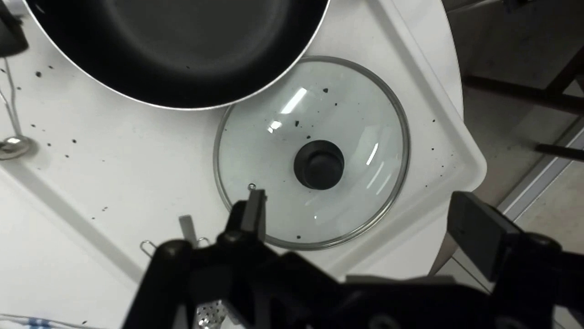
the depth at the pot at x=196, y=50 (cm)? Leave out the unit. 36.6
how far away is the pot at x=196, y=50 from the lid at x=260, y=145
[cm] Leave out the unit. 13.0
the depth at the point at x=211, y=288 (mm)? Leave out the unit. 112
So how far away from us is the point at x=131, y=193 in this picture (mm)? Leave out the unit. 411
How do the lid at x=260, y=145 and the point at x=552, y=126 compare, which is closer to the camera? lid at x=260, y=145
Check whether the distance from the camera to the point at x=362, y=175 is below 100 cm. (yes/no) Yes.
